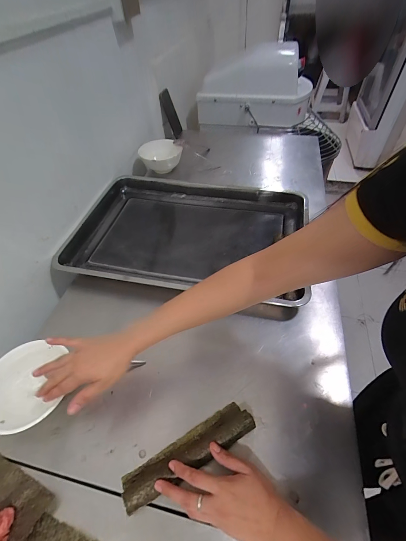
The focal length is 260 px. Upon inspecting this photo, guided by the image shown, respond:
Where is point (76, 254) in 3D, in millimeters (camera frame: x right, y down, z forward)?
(-319, -40, 666)

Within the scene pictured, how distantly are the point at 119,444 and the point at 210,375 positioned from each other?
179mm

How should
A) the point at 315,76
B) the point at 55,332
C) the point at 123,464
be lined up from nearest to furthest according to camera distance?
the point at 123,464, the point at 55,332, the point at 315,76

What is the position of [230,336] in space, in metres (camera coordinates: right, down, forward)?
(0.056, 0.132, 0.528)

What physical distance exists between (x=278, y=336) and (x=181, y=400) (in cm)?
21.9

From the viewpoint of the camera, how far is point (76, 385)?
0.381 m

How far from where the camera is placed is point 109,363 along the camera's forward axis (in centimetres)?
37.8

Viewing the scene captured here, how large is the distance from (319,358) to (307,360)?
0.022 m

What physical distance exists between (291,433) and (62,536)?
1.127 feet

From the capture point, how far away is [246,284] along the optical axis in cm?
36.6

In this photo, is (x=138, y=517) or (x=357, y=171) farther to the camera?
(x=357, y=171)

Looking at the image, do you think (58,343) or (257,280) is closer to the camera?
(257,280)

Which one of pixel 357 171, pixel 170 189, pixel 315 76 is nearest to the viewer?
pixel 170 189

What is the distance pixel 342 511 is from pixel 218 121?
1.319 meters

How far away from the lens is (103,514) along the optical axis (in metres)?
0.360

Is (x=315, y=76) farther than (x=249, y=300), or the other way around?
(x=315, y=76)

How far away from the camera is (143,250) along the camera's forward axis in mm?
694

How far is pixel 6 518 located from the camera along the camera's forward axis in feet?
1.163

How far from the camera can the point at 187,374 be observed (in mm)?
486

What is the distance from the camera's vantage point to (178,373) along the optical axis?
486 millimetres

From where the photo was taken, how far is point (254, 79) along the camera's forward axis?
3.661 feet

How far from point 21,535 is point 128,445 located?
156 millimetres

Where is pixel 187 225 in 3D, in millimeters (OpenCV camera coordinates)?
(-43, -126, 742)
